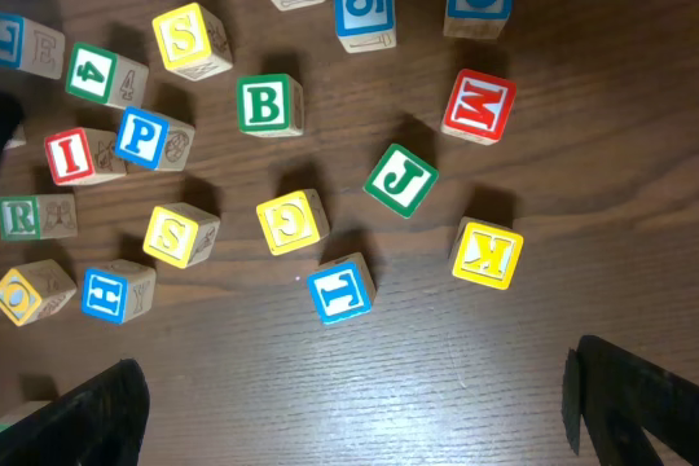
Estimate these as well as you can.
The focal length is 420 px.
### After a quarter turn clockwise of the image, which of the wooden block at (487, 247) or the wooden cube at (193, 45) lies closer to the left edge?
The wooden block.

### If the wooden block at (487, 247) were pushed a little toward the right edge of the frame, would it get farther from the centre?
Yes.

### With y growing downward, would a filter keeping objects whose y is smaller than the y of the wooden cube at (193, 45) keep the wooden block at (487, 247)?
No.

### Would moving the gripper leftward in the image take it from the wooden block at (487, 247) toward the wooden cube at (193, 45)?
Yes.

